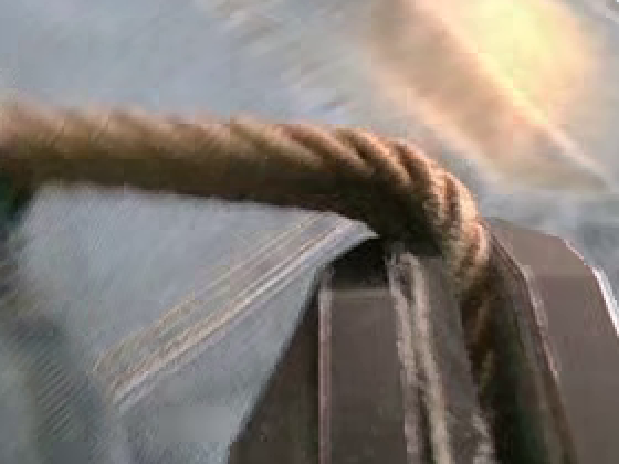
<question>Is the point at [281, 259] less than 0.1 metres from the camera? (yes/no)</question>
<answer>No</answer>
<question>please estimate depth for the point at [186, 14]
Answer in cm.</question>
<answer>27.8 centimetres</answer>
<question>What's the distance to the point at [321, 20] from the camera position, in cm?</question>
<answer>30.6 centimetres</answer>
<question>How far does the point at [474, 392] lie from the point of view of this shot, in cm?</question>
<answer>6.7 centimetres</answer>
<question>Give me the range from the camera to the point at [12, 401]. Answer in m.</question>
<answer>0.169 metres</answer>
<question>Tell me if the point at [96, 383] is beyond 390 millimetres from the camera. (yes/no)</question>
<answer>No</answer>
